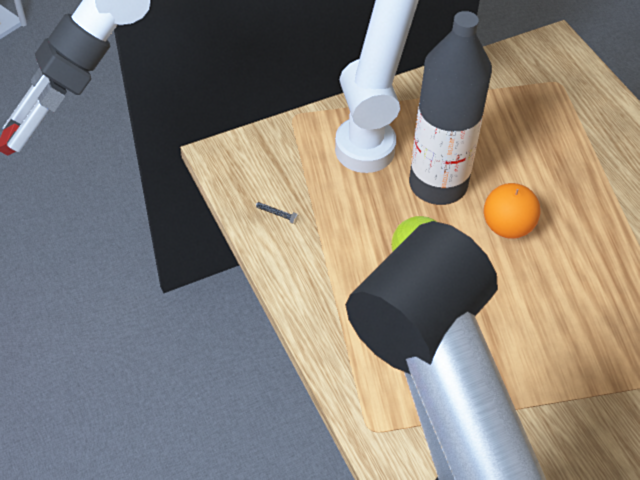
The bolt at (278, 212) lies at roughly 1.48 metres from the camera.
The bottle at (450, 114) lies at roughly 1.36 metres from the camera.
The spot at (433, 190) lies at roughly 1.48 metres from the camera.
The spot at (353, 154) lies at roughly 1.52 metres from the camera.
The spot at (447, 94) lies at roughly 1.33 metres from the camera.
The spot at (462, 150) lies at roughly 1.42 metres from the camera.
